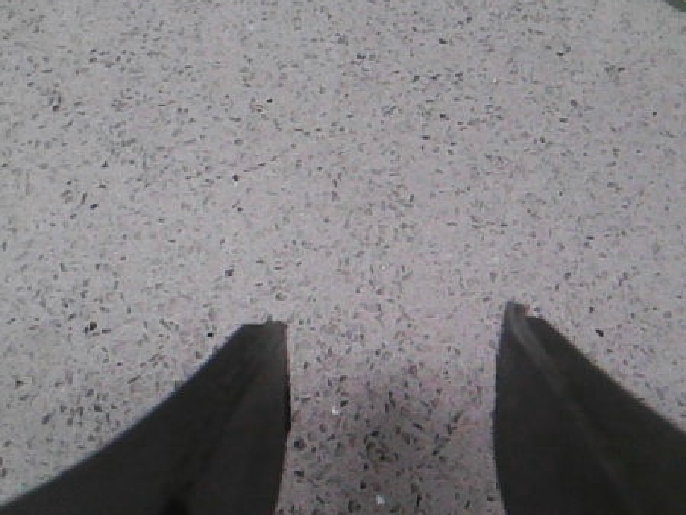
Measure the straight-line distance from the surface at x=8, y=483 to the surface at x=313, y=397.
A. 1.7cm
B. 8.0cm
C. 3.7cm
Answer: B. 8.0cm
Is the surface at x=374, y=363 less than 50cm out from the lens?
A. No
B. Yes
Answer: B. Yes
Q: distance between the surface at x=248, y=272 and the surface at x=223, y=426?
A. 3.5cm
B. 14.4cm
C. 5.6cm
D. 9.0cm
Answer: B. 14.4cm
